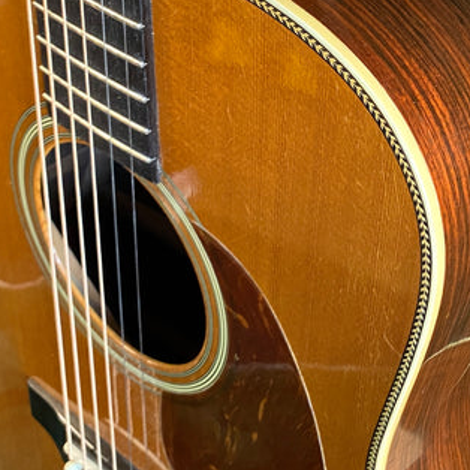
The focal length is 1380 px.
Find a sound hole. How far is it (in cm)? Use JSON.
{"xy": [126, 253], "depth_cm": 62.7}
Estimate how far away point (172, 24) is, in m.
0.524
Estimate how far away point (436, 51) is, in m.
0.501
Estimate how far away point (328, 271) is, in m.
0.527
